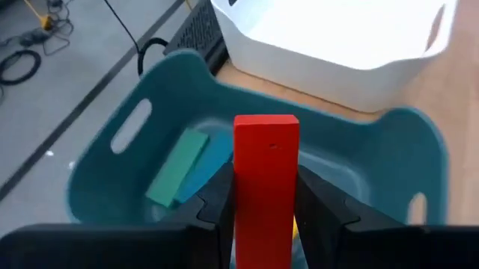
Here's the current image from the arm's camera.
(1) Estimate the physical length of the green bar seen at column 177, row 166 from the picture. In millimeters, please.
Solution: Approx. 72 mm
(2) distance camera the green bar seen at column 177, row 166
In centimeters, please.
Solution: Approx. 22 cm
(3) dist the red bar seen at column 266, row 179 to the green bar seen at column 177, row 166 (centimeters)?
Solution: Approx. 14 cm
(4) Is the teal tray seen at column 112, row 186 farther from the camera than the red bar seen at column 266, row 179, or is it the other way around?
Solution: The teal tray
